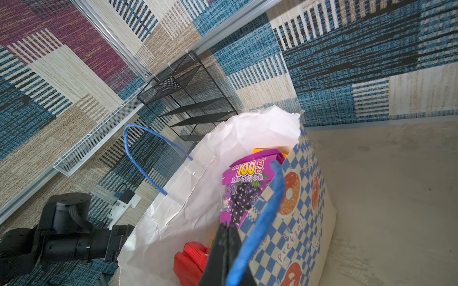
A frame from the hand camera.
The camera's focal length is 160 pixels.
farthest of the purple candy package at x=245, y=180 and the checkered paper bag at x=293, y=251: the purple candy package
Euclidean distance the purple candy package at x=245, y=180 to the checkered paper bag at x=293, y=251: 13.1 cm
